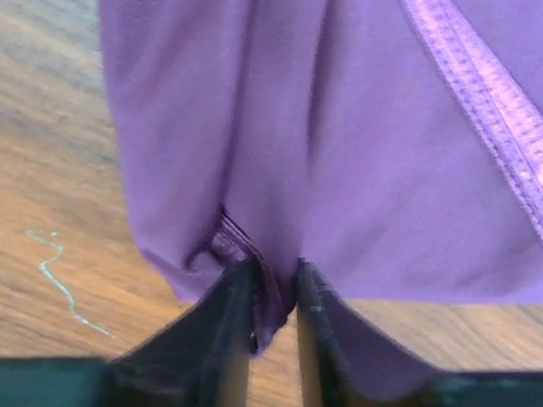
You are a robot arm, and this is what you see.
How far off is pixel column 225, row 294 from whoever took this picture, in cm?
about 11.3 cm
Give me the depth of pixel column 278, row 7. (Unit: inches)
about 5.2 in
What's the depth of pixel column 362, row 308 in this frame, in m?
about 0.200 m
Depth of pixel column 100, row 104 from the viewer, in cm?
about 14.7 cm
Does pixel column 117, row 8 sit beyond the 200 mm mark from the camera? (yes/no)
no
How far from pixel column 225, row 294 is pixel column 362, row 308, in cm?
about 10.0 cm
